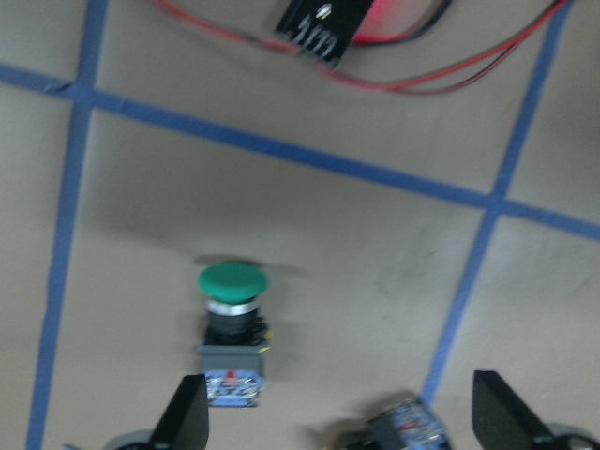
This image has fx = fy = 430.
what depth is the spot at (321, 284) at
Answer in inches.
10.5 in

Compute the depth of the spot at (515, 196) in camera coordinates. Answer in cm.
26.5 cm

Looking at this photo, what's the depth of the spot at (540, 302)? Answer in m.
0.283 m

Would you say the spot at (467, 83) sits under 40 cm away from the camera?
Yes

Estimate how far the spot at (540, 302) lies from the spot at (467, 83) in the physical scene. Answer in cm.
14.9 cm

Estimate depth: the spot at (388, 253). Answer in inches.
10.5 in

